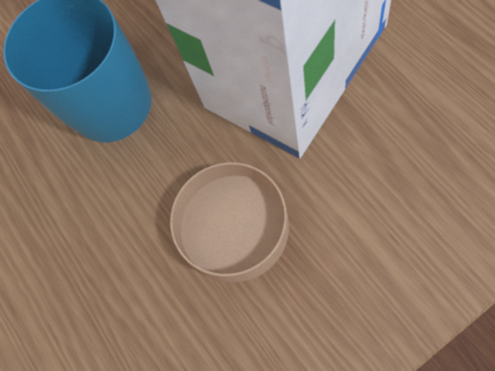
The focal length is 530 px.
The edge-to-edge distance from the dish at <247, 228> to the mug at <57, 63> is 7.2 cm.
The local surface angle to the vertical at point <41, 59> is 2°.
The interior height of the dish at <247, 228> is 2.3 cm.
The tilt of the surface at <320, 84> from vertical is 0°.
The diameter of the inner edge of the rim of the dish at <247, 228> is 7.6 cm.
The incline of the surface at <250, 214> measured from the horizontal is 0°.
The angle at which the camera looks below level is 69°.
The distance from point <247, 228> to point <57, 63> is 19.4 cm.
